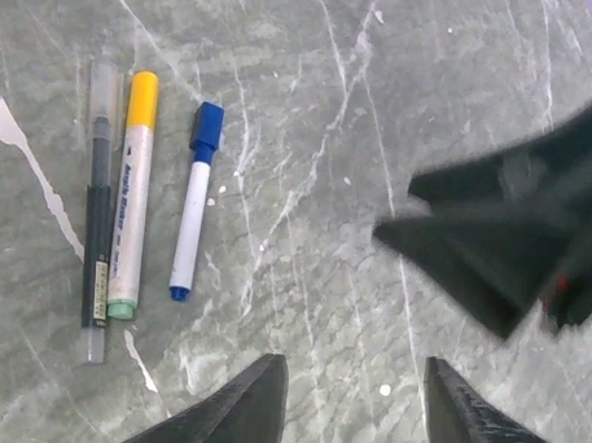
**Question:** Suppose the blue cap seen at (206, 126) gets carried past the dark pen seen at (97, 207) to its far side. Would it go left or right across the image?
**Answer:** Left.

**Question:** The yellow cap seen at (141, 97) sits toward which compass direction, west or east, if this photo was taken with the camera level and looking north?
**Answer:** West.

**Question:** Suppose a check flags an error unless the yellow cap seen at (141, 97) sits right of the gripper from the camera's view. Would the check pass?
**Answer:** No.

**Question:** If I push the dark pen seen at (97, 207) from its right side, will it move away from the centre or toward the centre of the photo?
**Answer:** Away from the centre.

